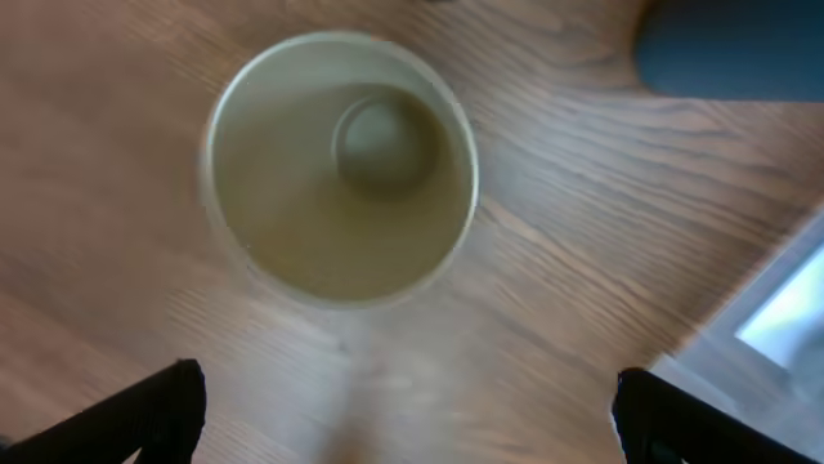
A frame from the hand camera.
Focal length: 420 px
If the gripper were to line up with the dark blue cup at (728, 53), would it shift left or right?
right
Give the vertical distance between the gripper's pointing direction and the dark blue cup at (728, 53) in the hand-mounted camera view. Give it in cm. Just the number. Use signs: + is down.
-6
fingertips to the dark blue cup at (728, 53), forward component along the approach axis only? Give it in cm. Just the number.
13
